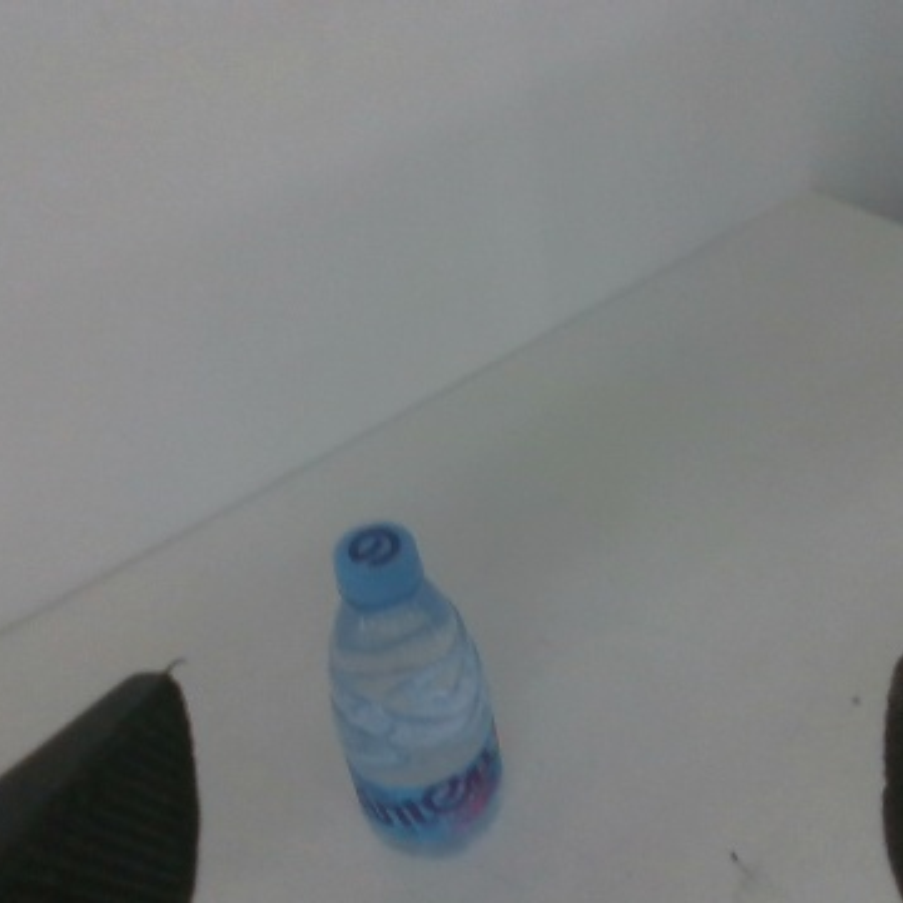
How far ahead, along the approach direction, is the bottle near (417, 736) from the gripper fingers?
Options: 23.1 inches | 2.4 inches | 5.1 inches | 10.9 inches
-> 10.9 inches
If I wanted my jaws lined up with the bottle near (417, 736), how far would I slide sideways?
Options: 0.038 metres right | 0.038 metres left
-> 0.038 metres left
